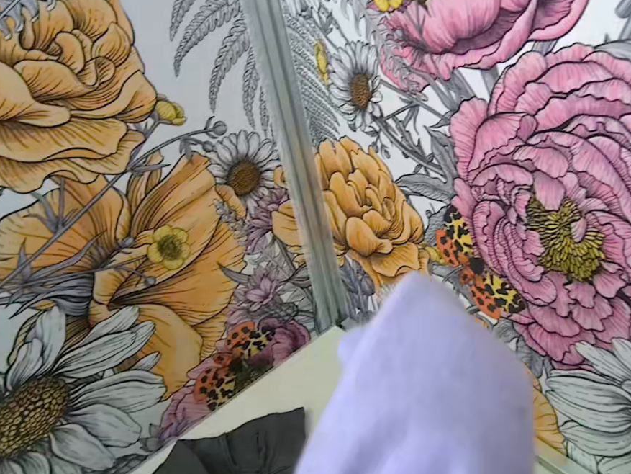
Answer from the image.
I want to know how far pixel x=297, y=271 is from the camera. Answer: 93.6 centimeters
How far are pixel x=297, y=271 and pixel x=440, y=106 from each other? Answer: 46.6 centimeters
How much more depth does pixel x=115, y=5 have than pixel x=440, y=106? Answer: 10.8 centimeters
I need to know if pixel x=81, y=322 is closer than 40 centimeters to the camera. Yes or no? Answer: no
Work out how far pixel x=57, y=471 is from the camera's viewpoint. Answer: 79.9 centimeters
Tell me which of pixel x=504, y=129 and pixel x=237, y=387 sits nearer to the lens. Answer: pixel x=504, y=129
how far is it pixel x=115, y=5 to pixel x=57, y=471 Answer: 59.0 centimeters
